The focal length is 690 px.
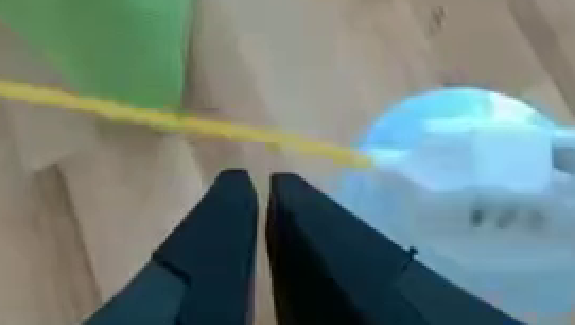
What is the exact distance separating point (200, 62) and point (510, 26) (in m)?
0.159

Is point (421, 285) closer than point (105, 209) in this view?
Yes

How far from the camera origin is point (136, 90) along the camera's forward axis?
0.337 m

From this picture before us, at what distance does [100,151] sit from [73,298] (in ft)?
0.247

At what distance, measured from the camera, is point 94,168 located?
356 mm

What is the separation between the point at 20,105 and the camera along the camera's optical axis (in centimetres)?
36.5

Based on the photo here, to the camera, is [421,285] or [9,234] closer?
[421,285]

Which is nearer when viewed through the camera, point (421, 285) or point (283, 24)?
point (421, 285)

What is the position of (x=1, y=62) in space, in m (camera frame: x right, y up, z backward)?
(-0.162, 0.056, -0.371)

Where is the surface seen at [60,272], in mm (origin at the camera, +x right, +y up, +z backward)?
(-116, -56, -347)

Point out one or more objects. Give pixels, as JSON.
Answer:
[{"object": "yellow straw", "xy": [153, 117]}]

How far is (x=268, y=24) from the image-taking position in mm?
365

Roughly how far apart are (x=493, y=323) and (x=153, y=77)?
289 millimetres

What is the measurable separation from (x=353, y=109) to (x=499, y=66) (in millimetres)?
75

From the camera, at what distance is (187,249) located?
3.04 inches

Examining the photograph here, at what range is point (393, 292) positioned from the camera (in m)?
0.071

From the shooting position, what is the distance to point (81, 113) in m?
0.361

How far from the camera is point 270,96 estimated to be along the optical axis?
358 mm
